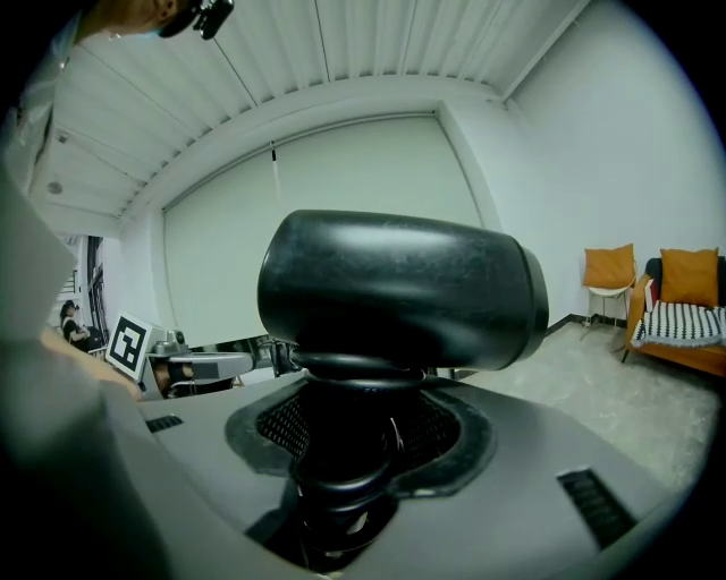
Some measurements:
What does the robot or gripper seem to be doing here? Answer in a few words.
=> Handling or approaching a black rounded object
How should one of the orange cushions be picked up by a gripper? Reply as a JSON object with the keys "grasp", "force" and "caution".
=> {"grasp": "pinch an edge or corner", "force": "gentle but firm", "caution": "the soft fabric may deform or slip"}
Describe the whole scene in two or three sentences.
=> A wide fisheye view shows a large, shiny black rounded object close to the camera, above a grey surface with dark vents. Behind it is a white room with a ribbed ceiling and a wide pale blind, and a person sits far off on the left near a black-and-white square marker. On the right, orange cushions rest on a white chair and on an orange seat with a striped cloth.
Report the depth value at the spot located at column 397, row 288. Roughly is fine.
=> roughly 7cm
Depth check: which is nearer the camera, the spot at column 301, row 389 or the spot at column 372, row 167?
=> the spot at column 301, row 389
